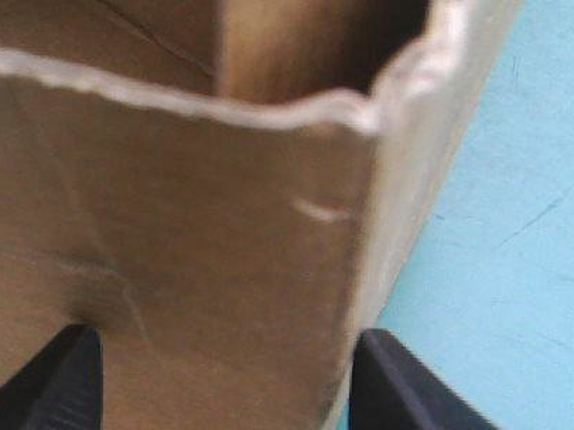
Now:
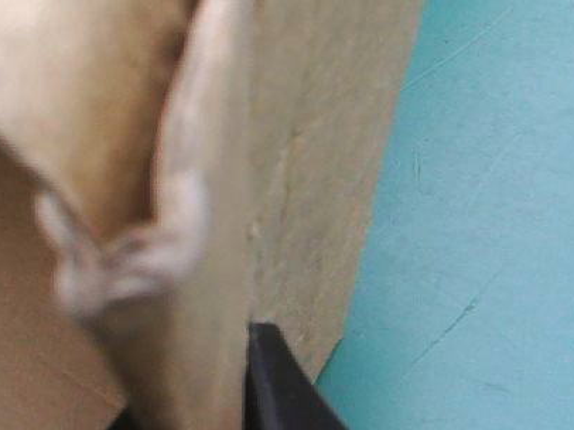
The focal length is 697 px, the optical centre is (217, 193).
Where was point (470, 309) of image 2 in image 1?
[551, 207]
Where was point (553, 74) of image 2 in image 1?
out of view
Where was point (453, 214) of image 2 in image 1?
[545, 119]
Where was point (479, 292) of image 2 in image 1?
[563, 193]
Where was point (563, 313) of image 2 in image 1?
out of view
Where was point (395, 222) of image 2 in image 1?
[488, 121]
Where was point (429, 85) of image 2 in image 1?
out of view
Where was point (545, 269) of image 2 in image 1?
out of view
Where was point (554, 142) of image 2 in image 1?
out of view
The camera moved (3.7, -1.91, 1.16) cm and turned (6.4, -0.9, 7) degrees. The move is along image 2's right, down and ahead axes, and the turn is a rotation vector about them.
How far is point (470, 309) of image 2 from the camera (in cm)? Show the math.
In image 1: (551, 207)
Lens distortion: small
Corrected for the turn = (551, 207) rotated by (-6.4, 0.9, -7) degrees = (570, 243)
Parallax in x = 570 - 470 = 100 px
Pixels from centre = 570 - 217 = 353 px
Depth = (focal length × move right - pixels from centre × move ahead) / parallax = (697 × 3.7 - 353 × 1.16) / 100 = (2578.9 - 409.48) / 100 = 2169.42 / 100 = 21.7 cm
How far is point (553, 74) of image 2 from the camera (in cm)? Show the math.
In image 1: out of view, so can't triangulate
Estimated depth ≈ 24.3 cm
